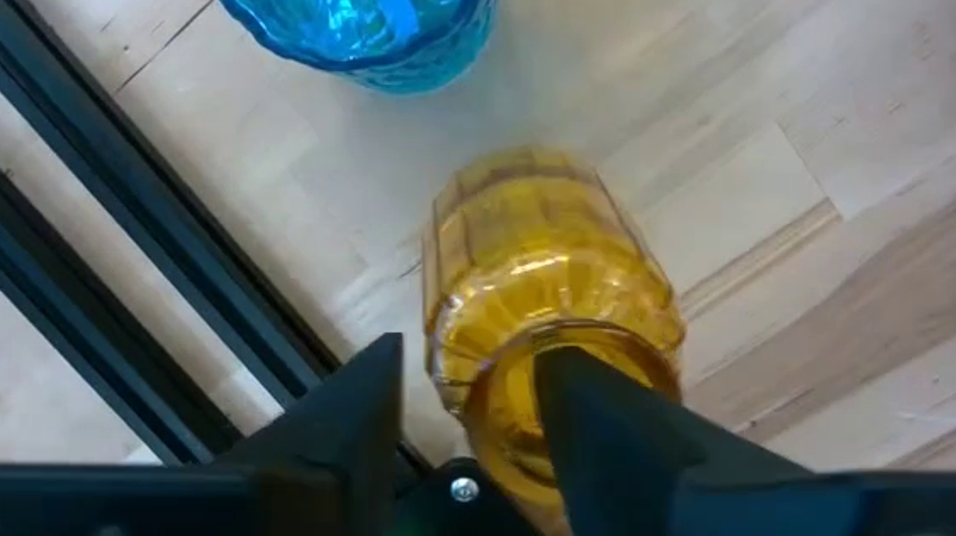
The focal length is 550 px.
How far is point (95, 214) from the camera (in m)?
0.207
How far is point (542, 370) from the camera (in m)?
0.096
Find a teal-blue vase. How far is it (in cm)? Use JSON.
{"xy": [376, 17], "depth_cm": 10.3}
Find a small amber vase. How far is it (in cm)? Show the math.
Position in the image: (545, 280)
Endpoints: (435, 382), (647, 251)
Span in pixels = sqrt((647 - 435)**2 + (382 - 251)**2) = 249 px
True span ~ 5.1 cm
Depth = focal length * true span / span in pixels = 550 * 5.1 / 249 = 11.3 cm
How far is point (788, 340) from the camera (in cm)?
19.6
